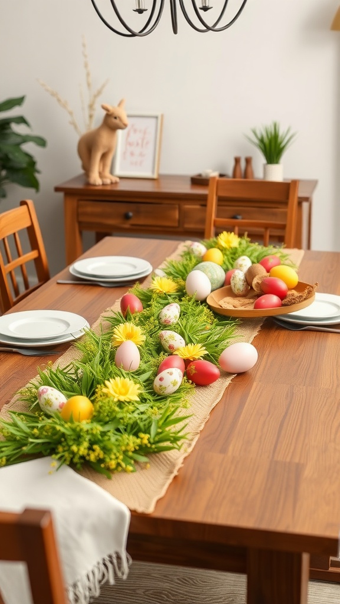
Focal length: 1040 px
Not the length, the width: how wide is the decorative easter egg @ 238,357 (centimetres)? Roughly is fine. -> 8 centimetres
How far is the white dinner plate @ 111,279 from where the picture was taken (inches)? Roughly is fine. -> 133 inches
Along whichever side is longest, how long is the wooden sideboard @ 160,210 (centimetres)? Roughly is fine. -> 111 centimetres
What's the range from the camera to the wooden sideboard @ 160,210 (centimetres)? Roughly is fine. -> 468 centimetres
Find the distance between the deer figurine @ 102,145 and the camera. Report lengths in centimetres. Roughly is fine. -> 474 centimetres
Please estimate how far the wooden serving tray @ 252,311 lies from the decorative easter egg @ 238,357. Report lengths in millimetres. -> 266 millimetres
